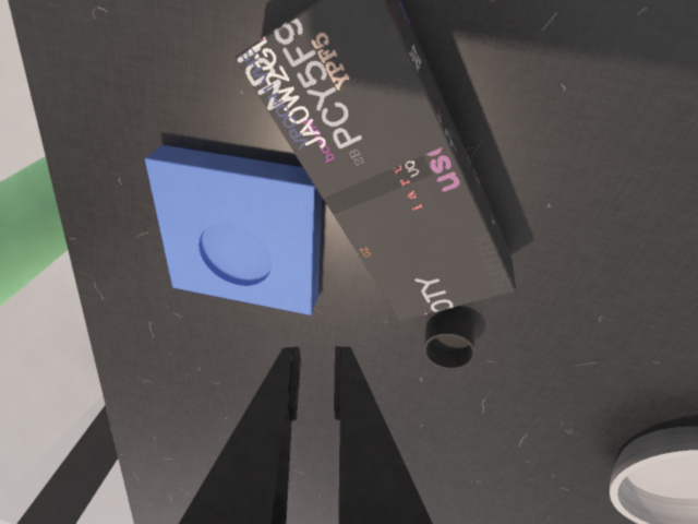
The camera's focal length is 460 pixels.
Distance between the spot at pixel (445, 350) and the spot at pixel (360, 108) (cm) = 17
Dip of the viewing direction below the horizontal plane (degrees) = 51
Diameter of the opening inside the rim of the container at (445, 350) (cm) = 3
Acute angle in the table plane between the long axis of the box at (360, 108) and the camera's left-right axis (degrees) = 60
